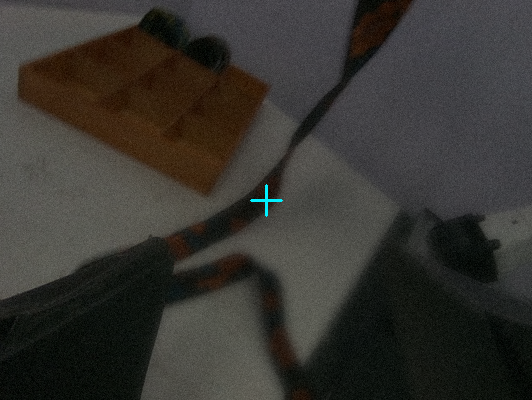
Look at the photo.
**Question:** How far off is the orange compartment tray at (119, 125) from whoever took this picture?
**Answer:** 45.1 cm

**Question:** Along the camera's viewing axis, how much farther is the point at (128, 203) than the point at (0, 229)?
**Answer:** 8.6 cm

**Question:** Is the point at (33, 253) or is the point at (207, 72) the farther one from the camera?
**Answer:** the point at (207, 72)

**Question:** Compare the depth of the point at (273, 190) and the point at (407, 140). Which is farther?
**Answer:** the point at (407, 140)

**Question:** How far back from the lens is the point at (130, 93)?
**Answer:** 52.2 cm

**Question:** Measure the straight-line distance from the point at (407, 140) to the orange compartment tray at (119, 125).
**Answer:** 56.1 cm

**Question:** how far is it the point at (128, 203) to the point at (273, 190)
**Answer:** 17.0 cm

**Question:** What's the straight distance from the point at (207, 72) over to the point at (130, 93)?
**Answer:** 17.4 cm

